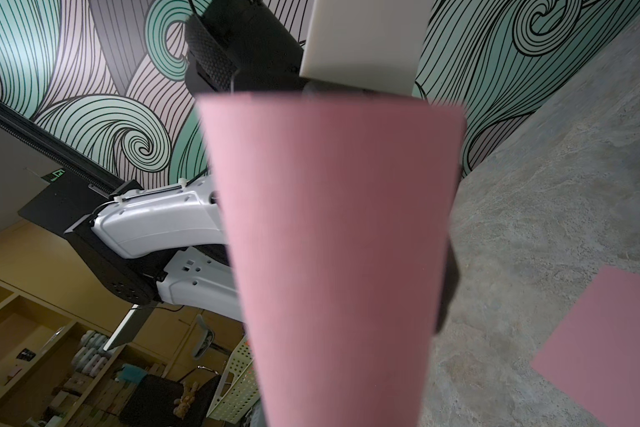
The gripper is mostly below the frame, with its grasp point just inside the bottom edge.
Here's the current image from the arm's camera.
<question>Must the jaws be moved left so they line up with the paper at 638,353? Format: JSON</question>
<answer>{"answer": false}</answer>
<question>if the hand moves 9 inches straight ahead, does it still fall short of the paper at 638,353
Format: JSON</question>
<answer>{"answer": false}</answer>
